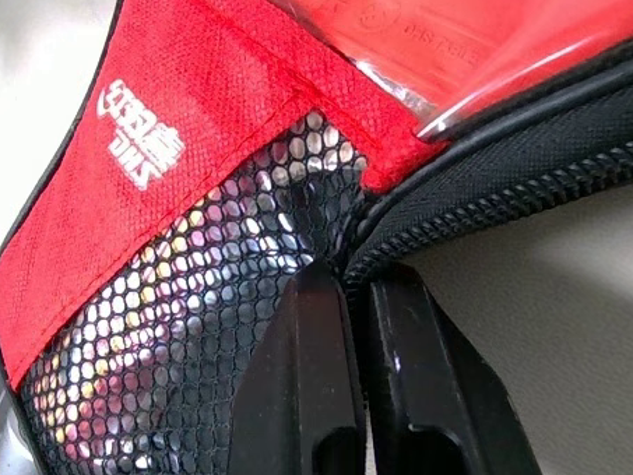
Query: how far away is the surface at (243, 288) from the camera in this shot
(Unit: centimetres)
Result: 10.4 cm
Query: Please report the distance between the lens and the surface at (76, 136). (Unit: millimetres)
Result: 153 mm
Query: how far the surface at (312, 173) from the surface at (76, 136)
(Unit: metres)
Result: 0.092 m
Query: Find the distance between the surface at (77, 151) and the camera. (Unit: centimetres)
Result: 15.2 cm
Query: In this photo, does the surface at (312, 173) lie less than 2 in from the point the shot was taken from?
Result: No
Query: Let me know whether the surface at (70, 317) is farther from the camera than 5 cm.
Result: Yes
